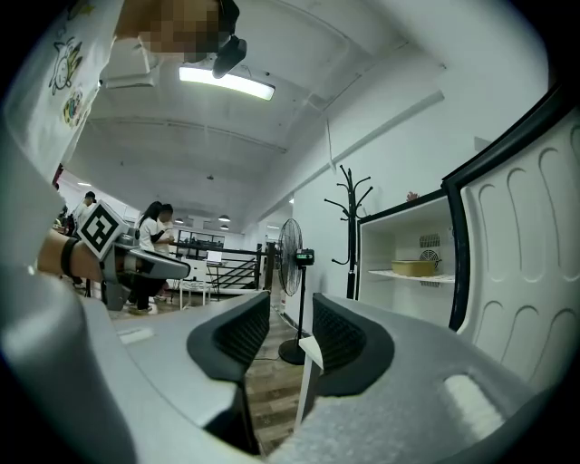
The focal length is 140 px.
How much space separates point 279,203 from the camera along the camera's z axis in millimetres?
2881

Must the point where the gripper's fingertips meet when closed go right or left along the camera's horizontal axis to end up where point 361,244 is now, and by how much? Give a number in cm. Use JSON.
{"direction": "right", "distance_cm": 30.5}

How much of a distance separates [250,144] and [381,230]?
10.253 feet

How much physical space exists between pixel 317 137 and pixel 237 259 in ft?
10.873

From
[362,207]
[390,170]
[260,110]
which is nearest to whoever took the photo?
[390,170]

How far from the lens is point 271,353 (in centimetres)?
111.3

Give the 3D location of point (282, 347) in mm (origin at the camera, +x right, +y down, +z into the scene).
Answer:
(-81, 1305, 1202)

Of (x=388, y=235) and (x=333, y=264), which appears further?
(x=333, y=264)

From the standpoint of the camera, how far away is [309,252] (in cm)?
132.1

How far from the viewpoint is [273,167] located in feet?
11.298

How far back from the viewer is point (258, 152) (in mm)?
2964

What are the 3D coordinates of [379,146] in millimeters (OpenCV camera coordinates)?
(764, -690, 951)

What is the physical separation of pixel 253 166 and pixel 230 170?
0.702 metres

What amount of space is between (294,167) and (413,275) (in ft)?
7.910

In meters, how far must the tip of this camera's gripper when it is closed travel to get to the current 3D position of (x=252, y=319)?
0.032

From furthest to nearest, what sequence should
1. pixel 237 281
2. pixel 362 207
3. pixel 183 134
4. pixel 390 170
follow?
pixel 237 281 → pixel 183 134 → pixel 362 207 → pixel 390 170

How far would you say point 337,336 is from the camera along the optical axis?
0.074 m

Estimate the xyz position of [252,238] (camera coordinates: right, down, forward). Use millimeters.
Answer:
(-1264, 397, 4524)

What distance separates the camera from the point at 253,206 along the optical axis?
4855 mm

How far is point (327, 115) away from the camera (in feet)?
5.242

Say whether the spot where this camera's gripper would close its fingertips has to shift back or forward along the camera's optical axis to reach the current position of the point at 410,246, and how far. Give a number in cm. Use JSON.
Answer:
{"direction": "forward", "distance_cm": 36.6}

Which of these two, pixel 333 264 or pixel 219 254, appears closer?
pixel 333 264

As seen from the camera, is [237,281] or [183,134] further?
[237,281]

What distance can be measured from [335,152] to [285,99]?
4.527ft

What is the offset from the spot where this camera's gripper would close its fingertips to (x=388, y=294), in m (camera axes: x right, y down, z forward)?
(0.449, 0.248, 0.396)

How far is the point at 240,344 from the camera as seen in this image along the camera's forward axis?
0.069 meters

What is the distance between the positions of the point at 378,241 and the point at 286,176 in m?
2.369
